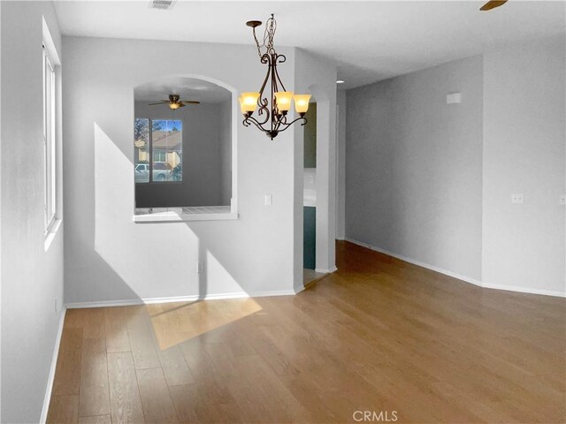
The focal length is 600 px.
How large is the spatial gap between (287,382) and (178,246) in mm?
2503

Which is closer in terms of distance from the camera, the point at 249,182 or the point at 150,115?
the point at 249,182

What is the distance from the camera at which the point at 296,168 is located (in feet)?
20.1

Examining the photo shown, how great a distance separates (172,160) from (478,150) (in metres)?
7.17

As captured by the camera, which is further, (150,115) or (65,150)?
(150,115)

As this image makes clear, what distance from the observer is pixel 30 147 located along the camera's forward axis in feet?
9.19

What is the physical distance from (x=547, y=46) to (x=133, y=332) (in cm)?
478

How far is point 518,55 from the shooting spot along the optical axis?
241 inches

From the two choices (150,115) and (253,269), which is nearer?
(253,269)

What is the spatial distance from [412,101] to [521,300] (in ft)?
10.2

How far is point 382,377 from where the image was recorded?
3783 mm

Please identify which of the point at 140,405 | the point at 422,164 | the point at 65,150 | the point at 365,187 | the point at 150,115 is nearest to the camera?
the point at 140,405

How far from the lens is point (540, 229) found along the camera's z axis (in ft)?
20.0

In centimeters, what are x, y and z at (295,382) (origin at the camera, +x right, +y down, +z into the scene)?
(8, 106, 371)

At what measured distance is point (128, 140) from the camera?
5.63 metres

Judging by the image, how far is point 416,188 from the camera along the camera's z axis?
25.6 ft

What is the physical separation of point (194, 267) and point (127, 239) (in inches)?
27.3

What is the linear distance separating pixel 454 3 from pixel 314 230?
5.28 m

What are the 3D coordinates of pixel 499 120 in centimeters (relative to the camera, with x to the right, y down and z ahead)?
(227, -96, 629)

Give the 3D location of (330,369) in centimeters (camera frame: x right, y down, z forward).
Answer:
(31, 104, 393)

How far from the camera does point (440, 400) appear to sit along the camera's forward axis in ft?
11.2

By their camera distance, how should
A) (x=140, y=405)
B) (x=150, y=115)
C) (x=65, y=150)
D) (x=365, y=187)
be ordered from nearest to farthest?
(x=140, y=405) < (x=65, y=150) < (x=365, y=187) < (x=150, y=115)

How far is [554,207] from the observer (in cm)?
602
